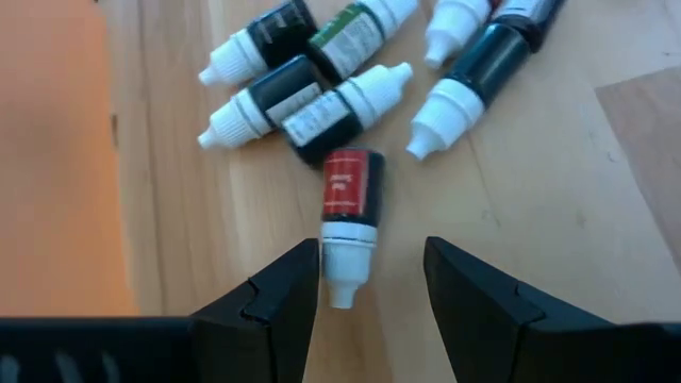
Input: Please report the distance between the lens and point (105, 116).
Output: approximately 14.1cm
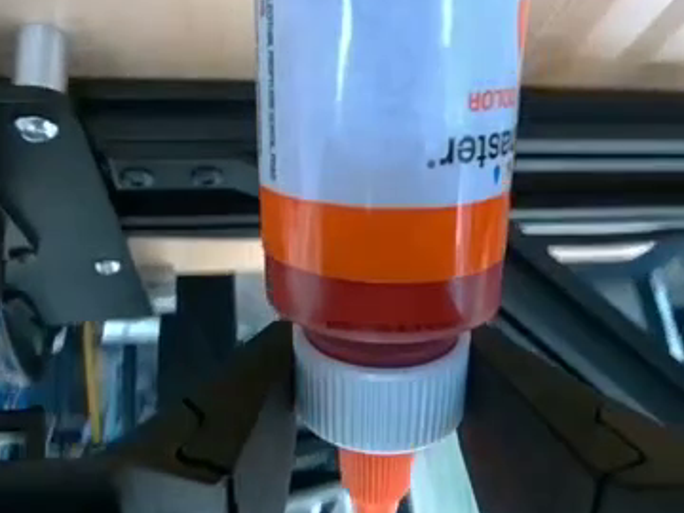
Input: Please report the distance between the lens and point (352, 303).
Output: approximately 7.7cm
